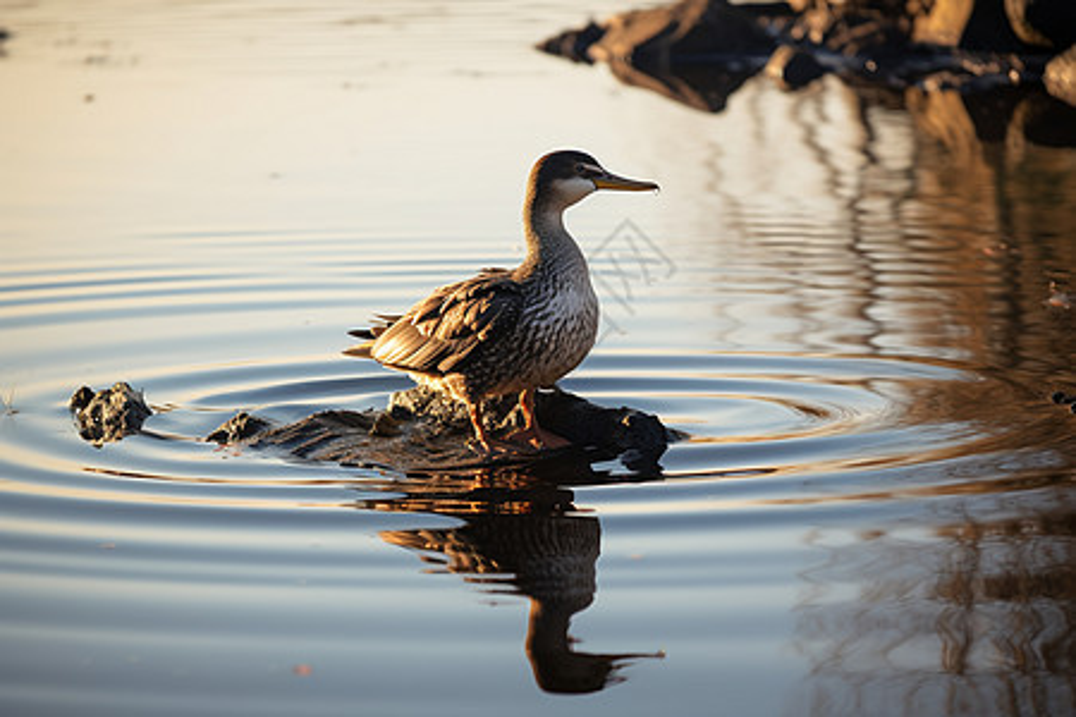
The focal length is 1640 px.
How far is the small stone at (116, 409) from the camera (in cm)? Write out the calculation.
Edge pixels: (71, 412), (153, 412)
Physical span ≈ 37.8 cm
Span in the image = 153 - 71 = 82 px
Distance from the camera = focal length * physical span / span in the image = 1640 * 37.8 / 82 = 756.0 cm
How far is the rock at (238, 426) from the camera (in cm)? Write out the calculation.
Edge pixels: (205, 438), (270, 422)
Physical span ≈ 30.3 cm
Span in the image = sqrt((270 - 205)^2 + (438 - 422)^2) = 67 px
Distance from the camera = focal length * physical span / span in the image = 1640 * 30.3 / 67 = 741.7 cm
